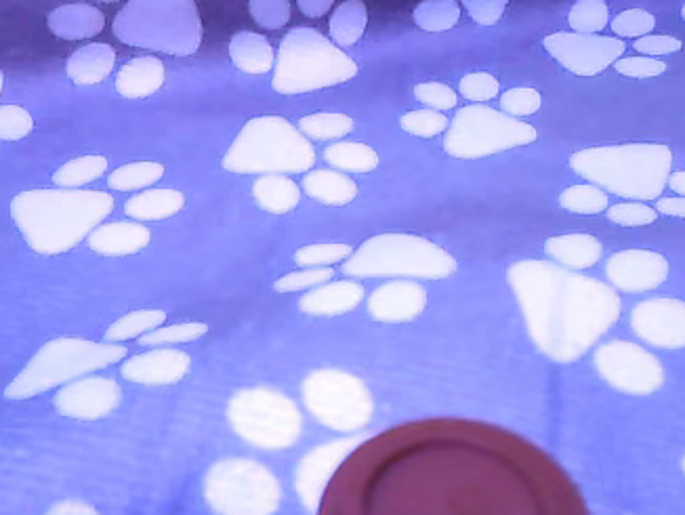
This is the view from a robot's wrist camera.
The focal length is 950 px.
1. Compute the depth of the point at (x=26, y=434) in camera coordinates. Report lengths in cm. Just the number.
15.1
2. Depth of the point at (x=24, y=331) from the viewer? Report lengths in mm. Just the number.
168
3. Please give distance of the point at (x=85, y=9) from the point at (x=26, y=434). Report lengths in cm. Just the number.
10.3
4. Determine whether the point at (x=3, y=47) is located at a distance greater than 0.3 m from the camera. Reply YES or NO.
NO
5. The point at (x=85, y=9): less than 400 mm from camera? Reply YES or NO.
YES
